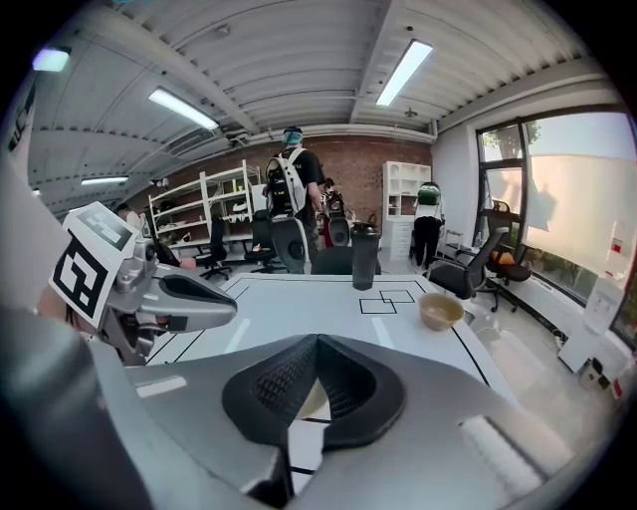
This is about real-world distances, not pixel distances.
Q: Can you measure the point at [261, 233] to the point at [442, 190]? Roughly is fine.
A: 365 centimetres
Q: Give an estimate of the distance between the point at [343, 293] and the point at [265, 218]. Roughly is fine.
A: 234 centimetres
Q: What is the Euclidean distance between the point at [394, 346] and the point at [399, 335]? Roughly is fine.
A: 3 centimetres
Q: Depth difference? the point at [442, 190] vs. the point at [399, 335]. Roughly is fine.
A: 214 centimetres
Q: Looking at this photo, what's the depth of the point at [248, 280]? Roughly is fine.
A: 58 centimetres
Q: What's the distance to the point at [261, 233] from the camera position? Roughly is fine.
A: 239 centimetres
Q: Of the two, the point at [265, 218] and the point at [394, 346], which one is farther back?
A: the point at [265, 218]
